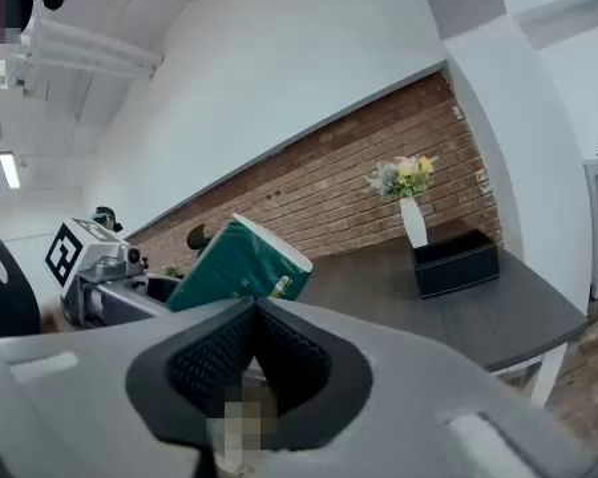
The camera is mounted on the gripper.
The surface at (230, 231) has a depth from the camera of 0.137 m.
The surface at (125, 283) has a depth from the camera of 0.152 m.
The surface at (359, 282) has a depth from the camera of 0.723 m.
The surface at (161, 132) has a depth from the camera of 1.287 m.
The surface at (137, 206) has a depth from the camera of 1.700 m.
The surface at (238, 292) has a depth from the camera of 0.134 m.
